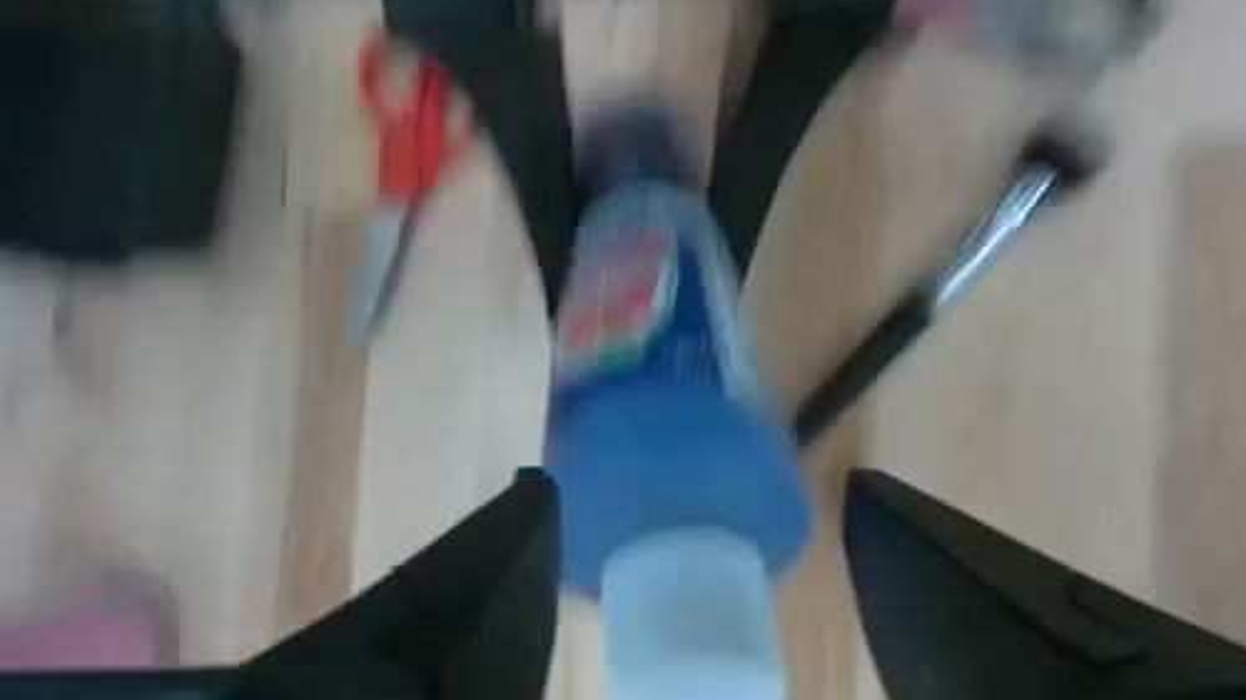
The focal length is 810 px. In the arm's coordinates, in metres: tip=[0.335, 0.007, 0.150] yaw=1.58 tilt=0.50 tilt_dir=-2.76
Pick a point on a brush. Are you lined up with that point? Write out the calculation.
Brush: pixel (953, 282)
Where the gripper would land: (717, 504)
Offset right in the picture ≈ 0.059 m
Offset up in the picture ≈ 0.059 m
Picture right, in the arm's axes = (cos(yaw), sin(yaw)) = (cos(1.58), sin(1.58)) = (-0.009, 1.000)
Picture up, in the arm's axes = (-sin(yaw), cos(yaw)) = (-1.000, -0.009)
Move = offset right × picture right + offset up × picture up = 0.059 × (-0.009, 1.000) + 0.059 × (-1.000, -0.009) = (-0.060, 0.058) m
Target = tip + move = (0.335, 0.007) + (-0.060, 0.058) = (0.275, 0.065) m
Length of the move = √((-0.060)² + 0.058²) = 0.083 m
Lined up (within 0.02 m)? 0.083 ≥ 0.02, so no
